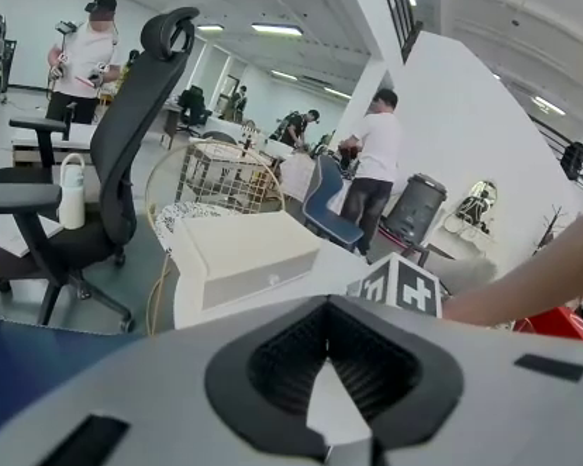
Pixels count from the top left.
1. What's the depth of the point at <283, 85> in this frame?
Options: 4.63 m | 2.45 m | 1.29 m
4.63 m
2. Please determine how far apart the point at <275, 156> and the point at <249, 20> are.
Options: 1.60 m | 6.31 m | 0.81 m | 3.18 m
3.18 m
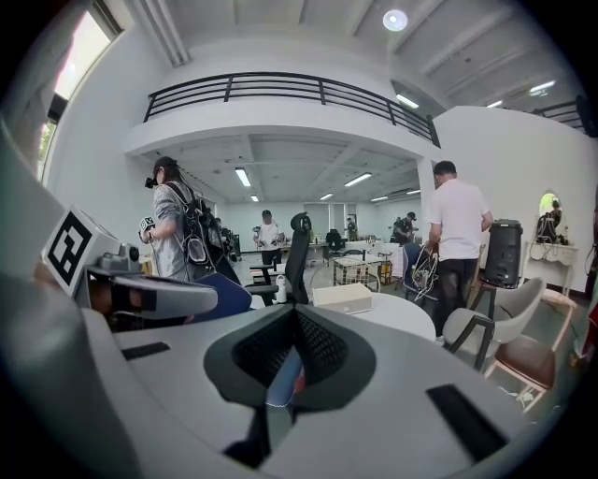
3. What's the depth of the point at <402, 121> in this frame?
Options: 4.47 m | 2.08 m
2.08 m
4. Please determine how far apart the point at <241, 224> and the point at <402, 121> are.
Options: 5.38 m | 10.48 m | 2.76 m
5.38 m
